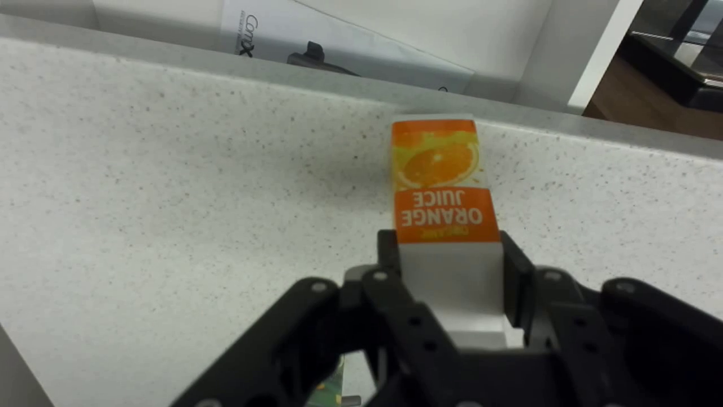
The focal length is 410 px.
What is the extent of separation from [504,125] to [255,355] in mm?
172

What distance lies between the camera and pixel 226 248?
0.28 metres

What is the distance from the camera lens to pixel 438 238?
15.9 centimetres

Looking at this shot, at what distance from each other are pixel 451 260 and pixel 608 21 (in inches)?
7.25

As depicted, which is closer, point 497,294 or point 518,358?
point 518,358

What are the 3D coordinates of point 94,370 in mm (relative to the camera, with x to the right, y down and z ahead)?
(-258, 159, 399)

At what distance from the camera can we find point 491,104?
0.23 meters

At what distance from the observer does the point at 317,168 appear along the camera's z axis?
0.24 meters

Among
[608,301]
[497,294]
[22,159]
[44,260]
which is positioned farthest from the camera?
[44,260]

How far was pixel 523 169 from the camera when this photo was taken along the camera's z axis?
0.747ft

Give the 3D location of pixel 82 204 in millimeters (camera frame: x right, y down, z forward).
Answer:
(-180, -1, 267)

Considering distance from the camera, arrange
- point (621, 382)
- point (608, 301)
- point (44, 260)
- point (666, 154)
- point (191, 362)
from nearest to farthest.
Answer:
point (621, 382)
point (608, 301)
point (666, 154)
point (44, 260)
point (191, 362)

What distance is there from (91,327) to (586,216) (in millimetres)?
392

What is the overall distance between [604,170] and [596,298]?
0.422 ft

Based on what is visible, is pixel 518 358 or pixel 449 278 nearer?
pixel 518 358

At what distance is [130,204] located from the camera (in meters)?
0.27

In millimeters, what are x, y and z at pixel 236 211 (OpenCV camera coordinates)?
(-80, 4, 262)

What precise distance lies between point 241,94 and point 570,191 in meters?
0.19

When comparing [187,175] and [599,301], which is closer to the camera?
[599,301]

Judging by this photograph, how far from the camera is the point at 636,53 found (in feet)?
1.31

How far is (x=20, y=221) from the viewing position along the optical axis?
28.0cm

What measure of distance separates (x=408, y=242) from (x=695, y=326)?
0.09 meters

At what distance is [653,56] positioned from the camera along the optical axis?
38.1cm
